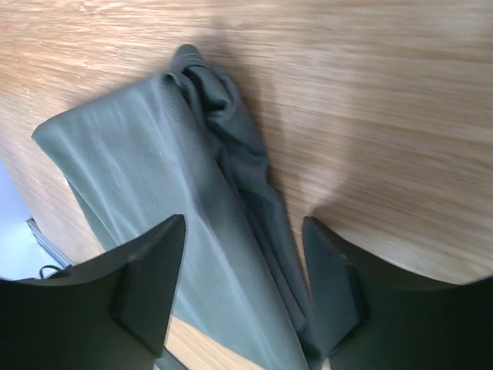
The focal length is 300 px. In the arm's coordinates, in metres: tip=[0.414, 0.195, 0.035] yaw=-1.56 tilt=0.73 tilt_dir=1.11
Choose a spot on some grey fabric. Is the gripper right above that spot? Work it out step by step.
Grey fabric: at (159, 148)
Going straight down, the gripper lands at: (242, 221)
Offset right in the picture ≈ -0.055 m
Offset up in the picture ≈ 0.024 m
Picture right, in the arm's axes = (cos(yaw), sin(yaw)) = (cos(-1.56), sin(-1.56)) = (0.011, -1.000)
Picture up, in the arm's axes = (-sin(yaw), cos(yaw)) = (1.000, 0.011)
Move = offset right * picture right + offset up * picture up = -0.055 * (0.011, -1.000) + 0.024 * (1.000, 0.011) = (0.023, 0.055) m
Target = tip + move = (0.414, 0.195) + (0.023, 0.055) = (0.437, 0.250) m
Length of the move = sqrt(0.023^2 + 0.055^2) = 0.060 m
Lined up (within 0.02 m)? 0.060 >= 0.02, so no
